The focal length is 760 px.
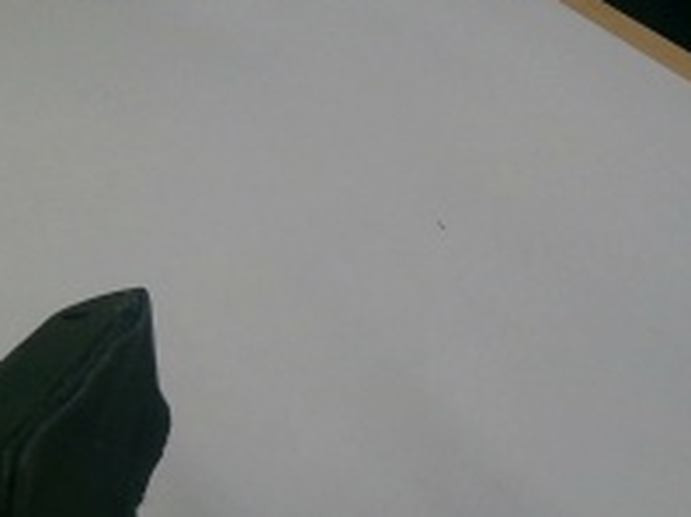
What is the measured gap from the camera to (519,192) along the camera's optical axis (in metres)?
0.284

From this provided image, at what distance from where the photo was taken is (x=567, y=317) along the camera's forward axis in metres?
0.238

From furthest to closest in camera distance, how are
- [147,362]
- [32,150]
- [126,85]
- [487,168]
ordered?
1. [487,168]
2. [126,85]
3. [32,150]
4. [147,362]

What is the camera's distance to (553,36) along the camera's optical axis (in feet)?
1.310

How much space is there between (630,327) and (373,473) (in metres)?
0.110

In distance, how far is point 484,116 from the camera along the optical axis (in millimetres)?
319

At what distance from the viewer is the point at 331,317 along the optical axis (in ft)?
0.700

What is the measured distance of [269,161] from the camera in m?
0.258

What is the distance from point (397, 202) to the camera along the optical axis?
260 mm

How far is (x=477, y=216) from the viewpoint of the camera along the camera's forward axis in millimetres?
265

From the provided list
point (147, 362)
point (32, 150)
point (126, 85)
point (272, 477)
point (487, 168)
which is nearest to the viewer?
point (147, 362)

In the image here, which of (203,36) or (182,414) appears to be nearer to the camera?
(182,414)

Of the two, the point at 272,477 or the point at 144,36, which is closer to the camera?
the point at 272,477

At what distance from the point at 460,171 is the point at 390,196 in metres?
0.038

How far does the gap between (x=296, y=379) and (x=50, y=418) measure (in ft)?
0.424

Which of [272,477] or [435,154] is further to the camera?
[435,154]

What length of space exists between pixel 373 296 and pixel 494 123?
12.8cm

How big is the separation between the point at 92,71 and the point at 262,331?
0.416ft

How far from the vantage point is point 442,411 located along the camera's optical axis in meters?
0.199

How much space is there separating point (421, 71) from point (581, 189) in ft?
0.293

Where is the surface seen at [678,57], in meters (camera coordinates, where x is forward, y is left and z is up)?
(0.468, -0.210, 0.127)

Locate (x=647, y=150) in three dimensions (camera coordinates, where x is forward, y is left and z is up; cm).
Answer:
(33.5, -13.6, 4.8)

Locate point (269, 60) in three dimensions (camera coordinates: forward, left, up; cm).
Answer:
(30.6, 3.0, 7.9)
